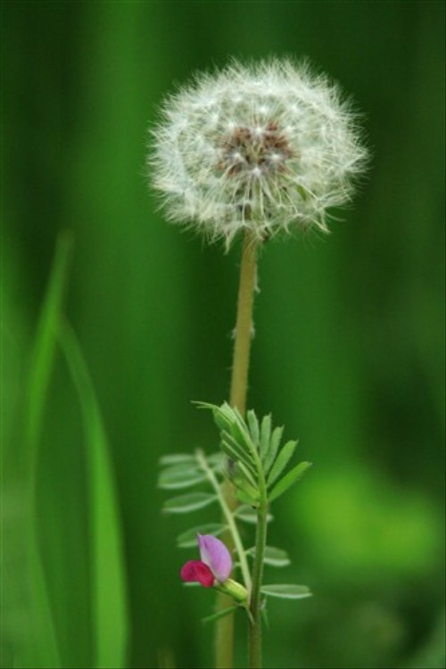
1. How far is the pink flower located at (209,563) from the dandelion stem located at (243,323)?
about 2.1 inches
2. How wide do my fingers need to spread to hold the dandelion seed?
about 1.8 inches
3. What's the end-to-end length of the green leaflet located at (188,502)?
about 0.5 inches
4. Determine the distance from the hairy green stem located at (228,518) to the green leaflet located at (188,502).
about 1.6 inches
5. Is it the pink flower or the green leaflet located at (188,502) that's closer to the camera?
the pink flower
